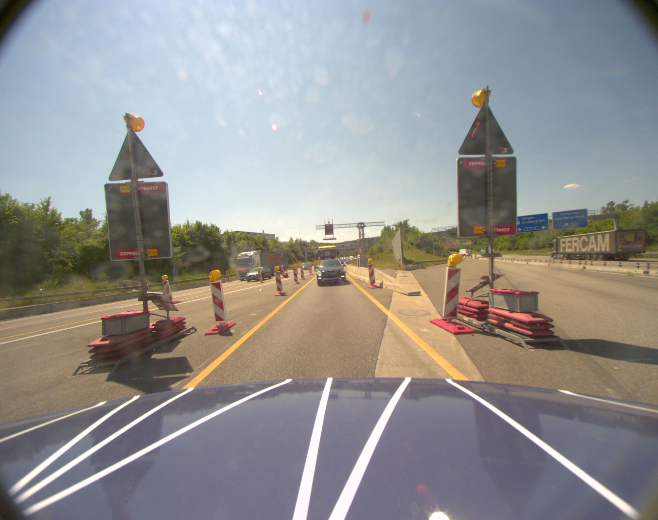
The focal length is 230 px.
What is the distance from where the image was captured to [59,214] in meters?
29.0

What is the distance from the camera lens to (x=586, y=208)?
44.0m

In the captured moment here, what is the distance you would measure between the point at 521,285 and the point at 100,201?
1537cm

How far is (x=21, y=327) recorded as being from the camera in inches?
379

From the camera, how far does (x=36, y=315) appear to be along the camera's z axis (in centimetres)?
1274

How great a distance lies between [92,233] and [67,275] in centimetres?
841

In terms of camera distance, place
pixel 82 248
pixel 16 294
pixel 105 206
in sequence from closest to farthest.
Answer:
pixel 105 206, pixel 16 294, pixel 82 248

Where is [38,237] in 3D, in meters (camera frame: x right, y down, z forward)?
(-33.49, -2.91, 26.57)

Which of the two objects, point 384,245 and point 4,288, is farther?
point 384,245

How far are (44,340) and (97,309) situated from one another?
8603 mm

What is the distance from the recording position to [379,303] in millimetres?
8024

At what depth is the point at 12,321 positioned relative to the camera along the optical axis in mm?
11954

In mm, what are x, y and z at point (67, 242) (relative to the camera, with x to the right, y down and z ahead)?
(-33086, -2518, 29071)

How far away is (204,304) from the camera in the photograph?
1182 cm

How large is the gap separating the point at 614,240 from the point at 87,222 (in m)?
74.4

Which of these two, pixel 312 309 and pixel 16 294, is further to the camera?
pixel 16 294

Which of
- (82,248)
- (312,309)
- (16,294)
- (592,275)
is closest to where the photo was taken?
(312,309)

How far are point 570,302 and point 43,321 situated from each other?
21.4 m

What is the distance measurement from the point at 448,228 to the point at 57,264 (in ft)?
215

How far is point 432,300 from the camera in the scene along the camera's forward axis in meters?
7.99

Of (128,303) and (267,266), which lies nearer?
(128,303)

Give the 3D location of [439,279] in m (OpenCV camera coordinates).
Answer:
(6.87, 1.05, 14.57)

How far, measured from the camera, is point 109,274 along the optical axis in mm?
29965
